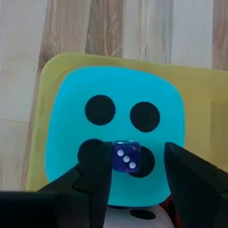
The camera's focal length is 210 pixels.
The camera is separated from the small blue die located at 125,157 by 10 centimetres.
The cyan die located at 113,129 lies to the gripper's left.
